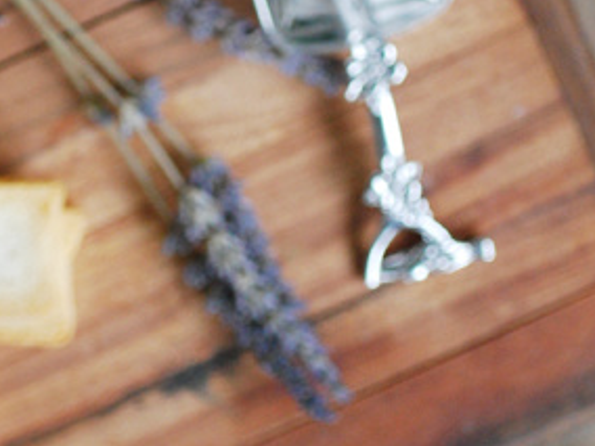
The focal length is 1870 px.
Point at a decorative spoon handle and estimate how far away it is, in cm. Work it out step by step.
Pixel: (399, 179)
Opposite edges: (359, 32), (426, 279)
Size in the image = sqrt((426 - 359)**2 + (279 - 32)**2) = 256 px
True size ~ 6.8 cm
Distance from the camera = focal length * true size / size in the image = 1870 * 6.8 / 256 = 49.7 cm
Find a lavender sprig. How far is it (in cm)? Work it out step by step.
Pixel: (250, 287)
Opposite edges: (185, 179), (329, 417)
Size in the image = sqrt((329 - 185)**2 + (417 - 179)**2) = 278 px
True size ~ 7.5 cm
Distance from the camera = focal length * true size / size in the image = 1870 * 7.5 / 278 = 50.4 cm
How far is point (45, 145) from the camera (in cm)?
50.8
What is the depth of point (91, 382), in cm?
51.1
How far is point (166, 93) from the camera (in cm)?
50.5
